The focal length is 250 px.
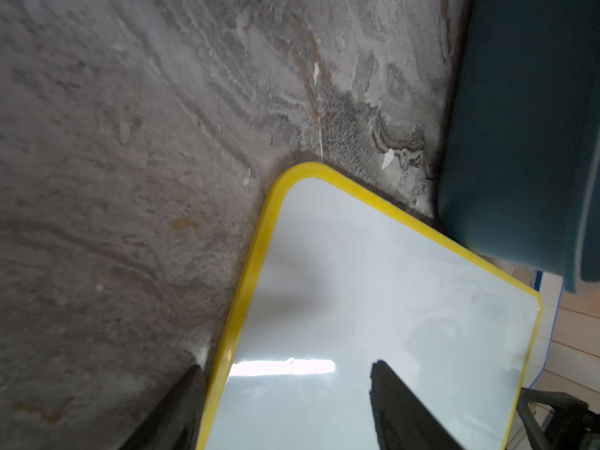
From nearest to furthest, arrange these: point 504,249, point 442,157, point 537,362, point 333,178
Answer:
point 333,178 → point 504,249 → point 442,157 → point 537,362

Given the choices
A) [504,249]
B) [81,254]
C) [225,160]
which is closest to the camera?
[81,254]

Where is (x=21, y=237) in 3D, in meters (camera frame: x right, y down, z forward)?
(-0.069, 0.003, 0.059)

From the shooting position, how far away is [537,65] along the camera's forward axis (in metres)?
0.132

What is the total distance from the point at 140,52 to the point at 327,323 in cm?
11.5

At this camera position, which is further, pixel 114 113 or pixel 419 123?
pixel 419 123

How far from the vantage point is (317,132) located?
4.29 inches

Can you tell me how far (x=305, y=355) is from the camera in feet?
0.369

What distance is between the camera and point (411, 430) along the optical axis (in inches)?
2.53

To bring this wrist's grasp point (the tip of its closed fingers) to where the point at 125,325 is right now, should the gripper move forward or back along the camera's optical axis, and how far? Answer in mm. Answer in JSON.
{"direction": "back", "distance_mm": 20}

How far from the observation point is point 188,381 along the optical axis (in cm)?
7.9

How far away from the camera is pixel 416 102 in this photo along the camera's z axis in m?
0.148

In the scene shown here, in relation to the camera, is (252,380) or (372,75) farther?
(372,75)

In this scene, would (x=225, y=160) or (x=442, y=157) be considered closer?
(x=225, y=160)

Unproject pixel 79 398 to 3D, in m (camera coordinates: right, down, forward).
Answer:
(-0.064, 0.047, 0.069)

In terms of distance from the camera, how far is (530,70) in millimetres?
134

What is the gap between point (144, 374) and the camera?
0.079m

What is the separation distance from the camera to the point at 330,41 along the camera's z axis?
0.351 feet

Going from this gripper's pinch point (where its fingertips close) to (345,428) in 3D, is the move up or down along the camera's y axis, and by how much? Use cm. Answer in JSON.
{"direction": "down", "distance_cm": 4.7}

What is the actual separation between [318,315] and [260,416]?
45 mm

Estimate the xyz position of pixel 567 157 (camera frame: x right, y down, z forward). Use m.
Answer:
(0.118, -0.028, 0.118)

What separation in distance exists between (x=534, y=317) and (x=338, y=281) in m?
0.282

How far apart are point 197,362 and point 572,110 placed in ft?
0.615

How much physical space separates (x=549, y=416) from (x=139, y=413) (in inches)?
14.08

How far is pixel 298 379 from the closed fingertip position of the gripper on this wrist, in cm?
2.1

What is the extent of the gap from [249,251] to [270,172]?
0.097 ft

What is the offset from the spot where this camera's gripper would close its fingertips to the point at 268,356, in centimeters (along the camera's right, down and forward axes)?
(-0.9, -0.2, 0.8)
